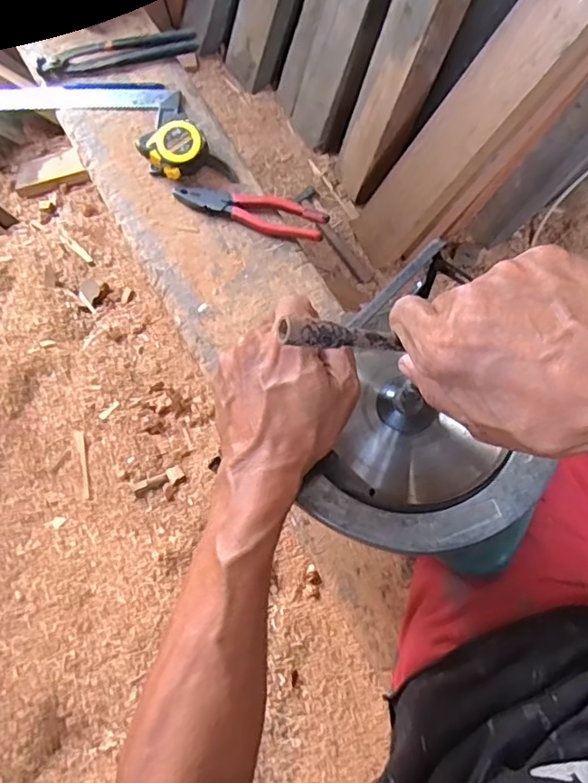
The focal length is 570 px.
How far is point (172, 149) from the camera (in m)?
0.690
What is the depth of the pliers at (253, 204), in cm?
69.9
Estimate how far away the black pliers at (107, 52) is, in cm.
77.9
